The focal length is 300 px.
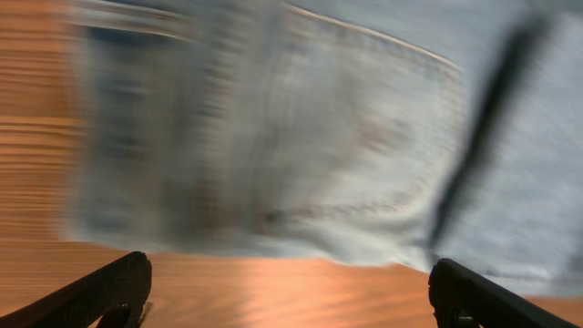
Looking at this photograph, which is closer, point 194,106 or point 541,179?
point 194,106

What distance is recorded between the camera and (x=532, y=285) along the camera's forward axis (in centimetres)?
30.1

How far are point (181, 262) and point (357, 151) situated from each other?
0.169 m

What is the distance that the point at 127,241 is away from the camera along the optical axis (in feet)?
0.760

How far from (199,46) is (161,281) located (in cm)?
19.3

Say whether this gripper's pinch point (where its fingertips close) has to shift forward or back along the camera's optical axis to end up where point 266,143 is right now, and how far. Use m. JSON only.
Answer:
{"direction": "forward", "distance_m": 0.115}

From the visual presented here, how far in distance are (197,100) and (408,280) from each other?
0.246 metres

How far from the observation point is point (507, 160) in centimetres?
23.8

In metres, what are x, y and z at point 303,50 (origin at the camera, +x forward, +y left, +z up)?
(0.189, -0.007, 0.073)

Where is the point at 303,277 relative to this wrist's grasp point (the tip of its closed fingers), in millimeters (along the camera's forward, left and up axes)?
(170, -11, -67)

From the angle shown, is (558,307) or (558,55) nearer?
(558,55)

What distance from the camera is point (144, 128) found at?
0.197 m

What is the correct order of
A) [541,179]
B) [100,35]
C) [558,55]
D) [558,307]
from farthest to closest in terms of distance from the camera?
[558,307] > [541,179] > [558,55] > [100,35]

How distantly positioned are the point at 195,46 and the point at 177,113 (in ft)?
0.148

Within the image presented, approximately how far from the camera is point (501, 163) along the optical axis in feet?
0.782

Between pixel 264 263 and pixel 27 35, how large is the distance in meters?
0.222

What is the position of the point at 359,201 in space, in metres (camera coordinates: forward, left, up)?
(0.238, -0.054, -0.030)

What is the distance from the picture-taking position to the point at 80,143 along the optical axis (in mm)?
197

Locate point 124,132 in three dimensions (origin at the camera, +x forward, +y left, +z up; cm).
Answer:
(19.7, 11.3, 2.2)

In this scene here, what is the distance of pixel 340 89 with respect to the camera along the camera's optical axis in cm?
20.1

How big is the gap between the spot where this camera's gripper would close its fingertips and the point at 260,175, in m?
0.130

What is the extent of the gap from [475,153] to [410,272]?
12.5 cm

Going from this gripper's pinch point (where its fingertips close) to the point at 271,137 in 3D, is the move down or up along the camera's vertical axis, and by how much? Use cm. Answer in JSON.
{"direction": "up", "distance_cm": 5.3}

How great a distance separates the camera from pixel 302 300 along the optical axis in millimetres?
276

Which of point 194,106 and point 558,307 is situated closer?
point 194,106

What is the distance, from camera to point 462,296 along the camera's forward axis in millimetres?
78

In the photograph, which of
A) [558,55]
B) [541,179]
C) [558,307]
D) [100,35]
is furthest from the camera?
[558,307]
